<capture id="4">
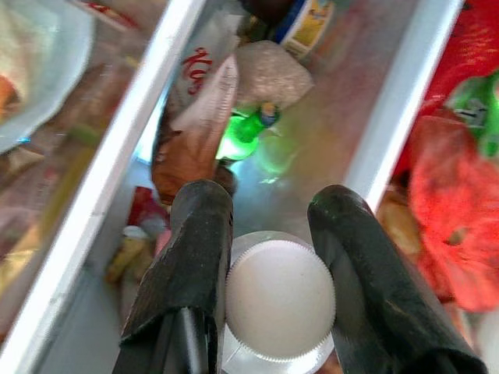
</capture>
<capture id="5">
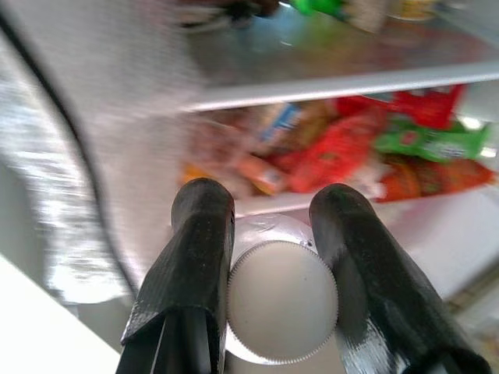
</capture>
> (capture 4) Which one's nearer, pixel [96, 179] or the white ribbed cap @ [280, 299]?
The white ribbed cap @ [280, 299], it seems.
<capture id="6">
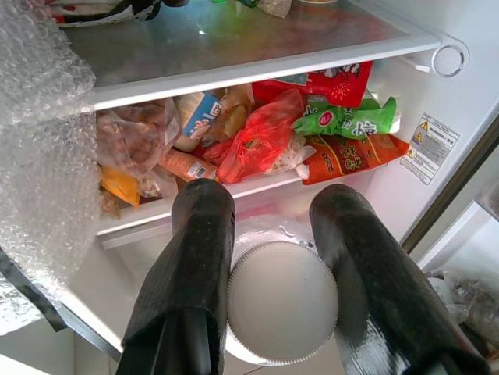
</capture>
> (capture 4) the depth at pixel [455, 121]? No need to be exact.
Close to 28 centimeters.
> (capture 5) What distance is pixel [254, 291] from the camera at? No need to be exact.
I'd estimate 7 centimeters.
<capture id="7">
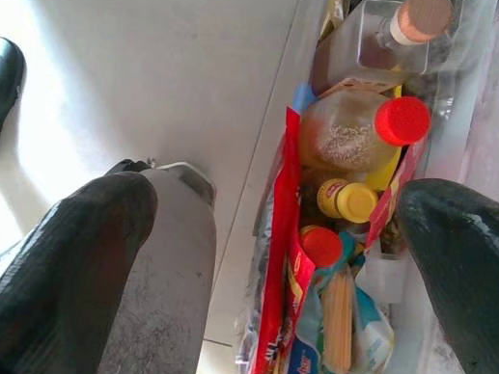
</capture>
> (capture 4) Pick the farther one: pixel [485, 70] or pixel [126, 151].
Pixel [485, 70] is further away.
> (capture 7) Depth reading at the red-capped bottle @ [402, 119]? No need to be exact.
Roughly 31 centimeters.
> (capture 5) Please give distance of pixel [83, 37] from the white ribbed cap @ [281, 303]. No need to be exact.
It's about 24 centimeters.
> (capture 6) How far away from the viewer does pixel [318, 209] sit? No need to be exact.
It's about 10 centimeters away.
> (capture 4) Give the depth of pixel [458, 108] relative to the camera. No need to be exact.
Approximately 28 centimeters.
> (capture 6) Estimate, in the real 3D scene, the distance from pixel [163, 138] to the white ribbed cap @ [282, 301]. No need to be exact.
Roughly 41 centimeters.
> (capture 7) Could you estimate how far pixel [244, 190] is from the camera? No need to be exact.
Close to 66 centimeters.
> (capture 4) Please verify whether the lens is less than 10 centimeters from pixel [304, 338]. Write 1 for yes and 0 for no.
1
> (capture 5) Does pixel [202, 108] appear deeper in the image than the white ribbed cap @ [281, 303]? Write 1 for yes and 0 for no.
1
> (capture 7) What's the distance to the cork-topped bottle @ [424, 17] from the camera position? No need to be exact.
It's roughly 29 centimeters from the lens.
